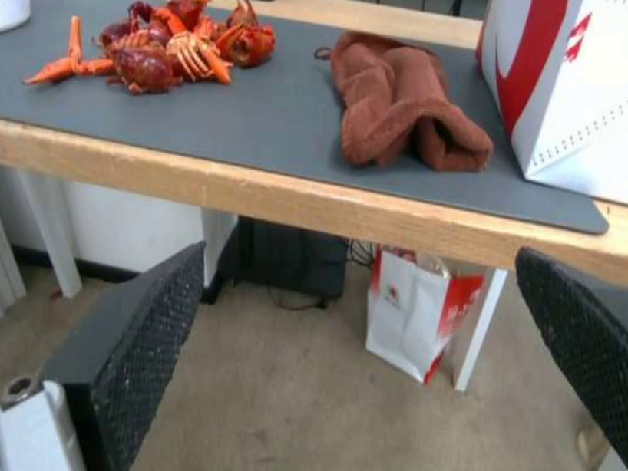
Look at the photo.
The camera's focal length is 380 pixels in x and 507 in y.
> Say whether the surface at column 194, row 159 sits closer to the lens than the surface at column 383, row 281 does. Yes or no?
Yes.
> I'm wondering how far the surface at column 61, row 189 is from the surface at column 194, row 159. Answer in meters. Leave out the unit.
1.105
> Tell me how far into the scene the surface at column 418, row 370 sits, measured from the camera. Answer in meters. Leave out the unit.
1.045
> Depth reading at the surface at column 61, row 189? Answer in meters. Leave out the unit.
1.141
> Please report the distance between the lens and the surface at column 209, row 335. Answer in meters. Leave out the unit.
1.136
